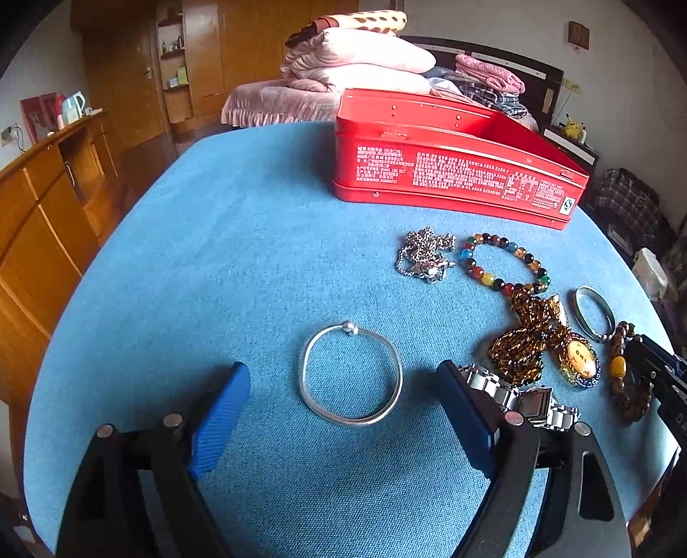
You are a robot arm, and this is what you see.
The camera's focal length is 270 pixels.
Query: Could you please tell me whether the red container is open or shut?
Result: It is open.
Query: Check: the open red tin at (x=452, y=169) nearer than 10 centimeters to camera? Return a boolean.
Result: false
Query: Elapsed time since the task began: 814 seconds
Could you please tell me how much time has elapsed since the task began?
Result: 814 seconds have elapsed since the task began.
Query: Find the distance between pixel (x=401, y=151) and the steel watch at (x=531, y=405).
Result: 17.7 centimeters
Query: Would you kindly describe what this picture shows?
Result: A gripper is positioned over a silver bangle on a blue cloth surface, with other jewellery, a watch and a red container nearby in a bedroom.
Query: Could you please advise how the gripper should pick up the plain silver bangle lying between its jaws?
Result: Close the jaws gently on opposite sides of the ring so that it doesn't bend.
